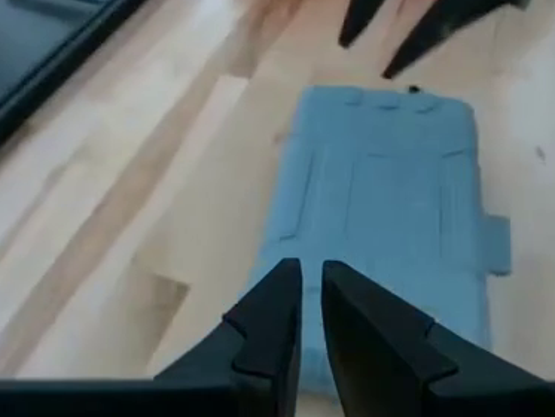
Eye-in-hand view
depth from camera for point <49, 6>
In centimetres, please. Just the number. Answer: 188.2
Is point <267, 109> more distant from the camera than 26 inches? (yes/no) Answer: No.
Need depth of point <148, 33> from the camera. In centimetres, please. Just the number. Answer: 45.5
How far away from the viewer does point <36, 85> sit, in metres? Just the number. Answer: 0.393
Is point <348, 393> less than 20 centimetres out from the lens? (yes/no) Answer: Yes.
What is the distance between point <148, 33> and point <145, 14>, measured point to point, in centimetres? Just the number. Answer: 3.5
